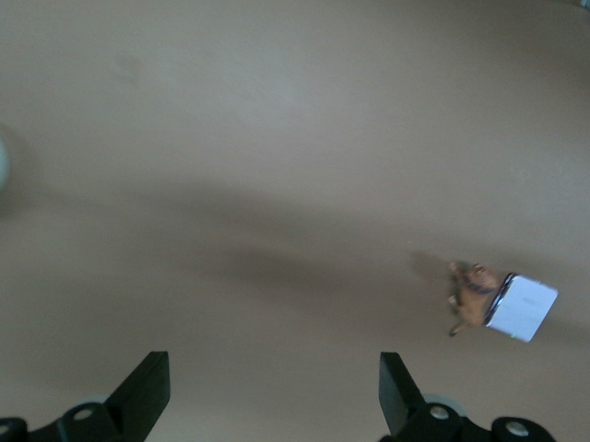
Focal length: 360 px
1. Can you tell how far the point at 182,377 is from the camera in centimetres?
around 49.4cm
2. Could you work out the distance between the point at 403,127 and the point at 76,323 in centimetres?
around 49.0cm
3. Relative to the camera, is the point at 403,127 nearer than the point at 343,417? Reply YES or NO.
YES
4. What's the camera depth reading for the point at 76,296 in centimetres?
around 45.3cm
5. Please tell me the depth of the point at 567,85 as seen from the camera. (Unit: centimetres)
around 45.3cm
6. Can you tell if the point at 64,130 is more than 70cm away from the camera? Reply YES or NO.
NO
